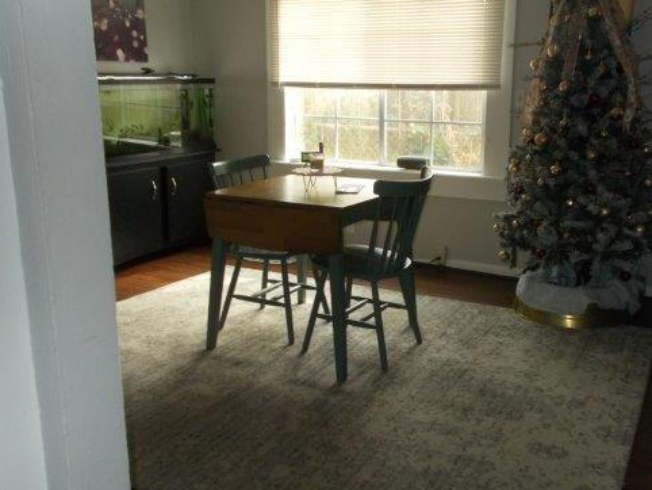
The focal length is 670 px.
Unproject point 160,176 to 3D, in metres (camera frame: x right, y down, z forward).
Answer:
(-1.17, -0.48, 4.76)

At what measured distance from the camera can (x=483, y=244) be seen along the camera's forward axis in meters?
4.45

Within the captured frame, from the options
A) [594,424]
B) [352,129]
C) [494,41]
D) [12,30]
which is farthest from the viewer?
[352,129]

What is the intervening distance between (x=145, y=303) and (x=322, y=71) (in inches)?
81.2

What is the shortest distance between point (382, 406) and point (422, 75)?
251 cm

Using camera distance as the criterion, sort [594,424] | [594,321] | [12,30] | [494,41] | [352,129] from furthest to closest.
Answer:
1. [352,129]
2. [494,41]
3. [594,321]
4. [594,424]
5. [12,30]

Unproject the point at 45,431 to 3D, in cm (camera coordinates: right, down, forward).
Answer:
(-34, 22, 82)

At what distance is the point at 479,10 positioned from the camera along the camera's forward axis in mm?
4098

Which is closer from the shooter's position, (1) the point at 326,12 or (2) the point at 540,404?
(2) the point at 540,404

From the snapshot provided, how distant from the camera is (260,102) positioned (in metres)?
5.16

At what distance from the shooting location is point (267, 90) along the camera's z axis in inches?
201

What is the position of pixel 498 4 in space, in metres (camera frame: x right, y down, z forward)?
(1.06, -1.48, 4.03)

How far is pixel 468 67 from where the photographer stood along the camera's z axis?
4214mm

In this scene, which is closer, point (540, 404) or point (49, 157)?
point (49, 157)

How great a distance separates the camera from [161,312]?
3.77 meters

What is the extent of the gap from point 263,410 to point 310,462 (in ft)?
1.37

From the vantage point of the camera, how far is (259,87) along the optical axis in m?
5.14

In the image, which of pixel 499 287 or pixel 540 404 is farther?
pixel 499 287

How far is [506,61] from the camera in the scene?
4081mm

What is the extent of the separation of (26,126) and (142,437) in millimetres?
1942

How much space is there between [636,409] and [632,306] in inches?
41.6

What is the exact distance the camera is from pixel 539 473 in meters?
2.18

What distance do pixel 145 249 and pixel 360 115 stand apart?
1.79m
